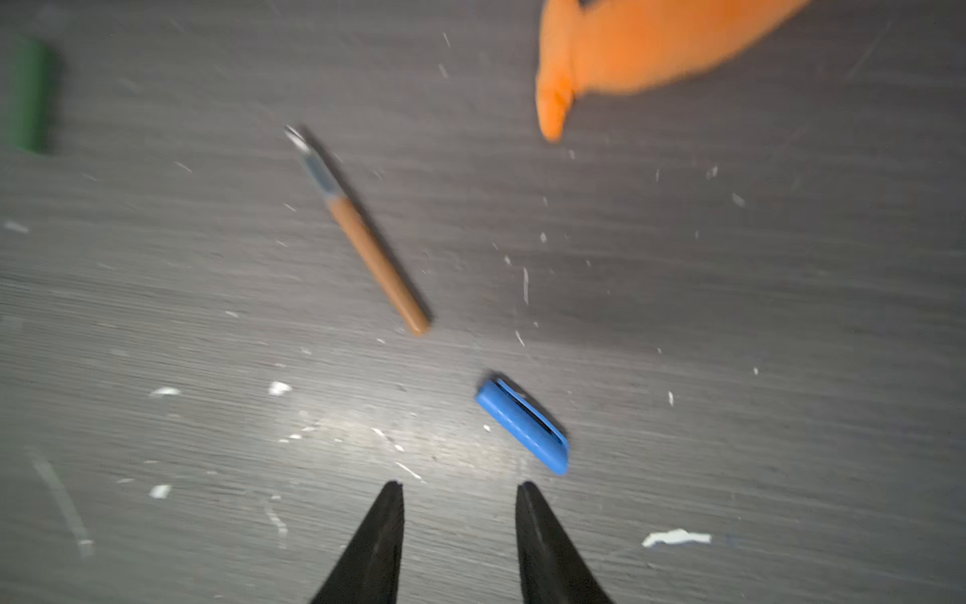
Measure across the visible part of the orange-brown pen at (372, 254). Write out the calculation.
True size ≈ 13.1 cm
Opposite edges: (287, 126), (424, 332)
Size in the image = √((424 − 287)² + (332 − 126)²) = 247 px
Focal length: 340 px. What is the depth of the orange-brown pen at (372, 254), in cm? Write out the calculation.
Depth = focal length × true size ÷ size in the image = 340 × 13.1 ÷ 247 = 18.0 cm
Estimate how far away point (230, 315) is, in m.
0.200
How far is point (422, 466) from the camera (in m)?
0.194
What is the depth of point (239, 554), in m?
0.211
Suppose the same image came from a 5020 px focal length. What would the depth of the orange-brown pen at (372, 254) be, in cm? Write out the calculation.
Depth = focal length × true size ÷ size in the image = 5020 × 13.1 ÷ 247 = 266.2 cm
